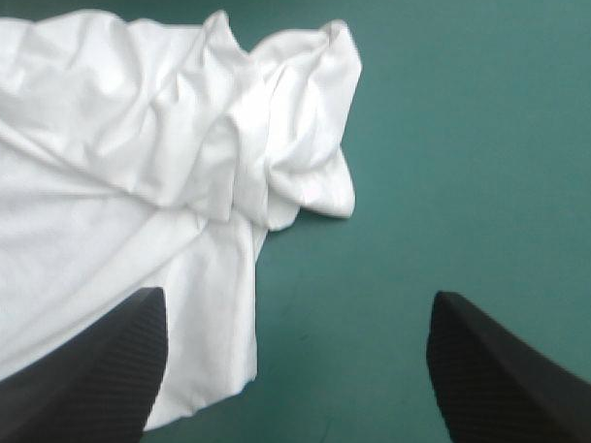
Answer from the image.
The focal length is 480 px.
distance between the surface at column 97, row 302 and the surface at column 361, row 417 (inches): 8.3
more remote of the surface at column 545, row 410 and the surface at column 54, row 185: surface at column 54, row 185
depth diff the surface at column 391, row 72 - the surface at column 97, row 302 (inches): 3.2
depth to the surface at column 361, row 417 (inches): 14.3
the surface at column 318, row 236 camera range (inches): 15.5
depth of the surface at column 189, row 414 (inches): 13.9
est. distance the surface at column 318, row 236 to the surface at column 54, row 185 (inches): 8.4
